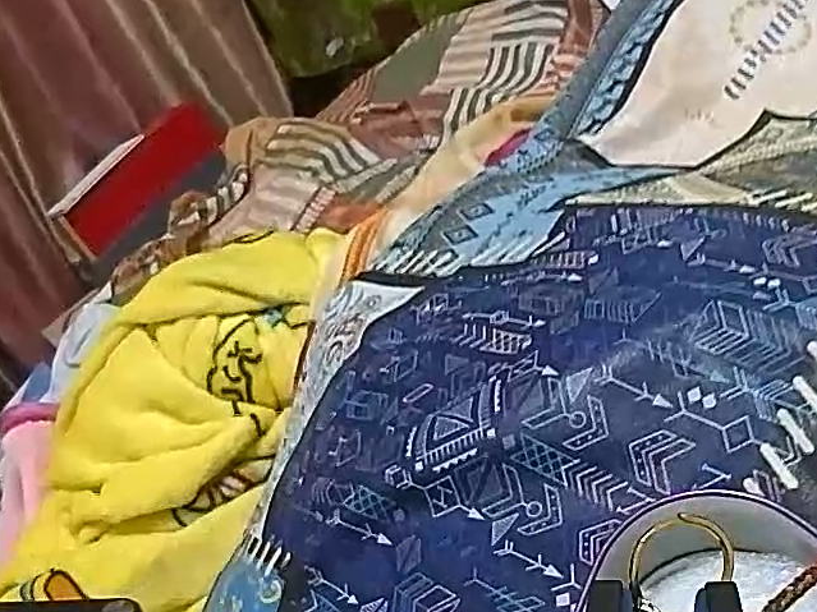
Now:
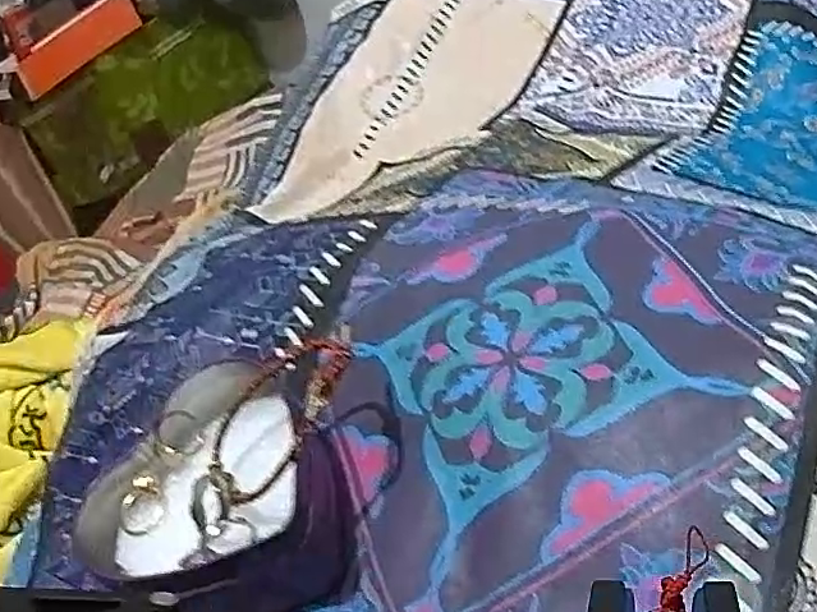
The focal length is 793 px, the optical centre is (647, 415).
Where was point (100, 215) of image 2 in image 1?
[324, 92]
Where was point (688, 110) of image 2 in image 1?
out of view
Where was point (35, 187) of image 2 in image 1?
[250, 53]
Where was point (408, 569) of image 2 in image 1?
out of view
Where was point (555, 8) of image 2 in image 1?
out of view
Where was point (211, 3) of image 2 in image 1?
out of view
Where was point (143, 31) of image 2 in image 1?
out of view
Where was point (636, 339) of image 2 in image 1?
out of view
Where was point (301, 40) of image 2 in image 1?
out of view
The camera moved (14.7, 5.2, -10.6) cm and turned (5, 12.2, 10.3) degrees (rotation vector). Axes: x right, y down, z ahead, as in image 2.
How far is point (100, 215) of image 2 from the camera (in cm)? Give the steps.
In image 1: (324, 92)
Lens distortion: too large to triangulate
Depth ≈ 151.9 cm
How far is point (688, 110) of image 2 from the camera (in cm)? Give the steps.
In image 1: out of view, so can't triangulate
Depth ≈ 53.6 cm
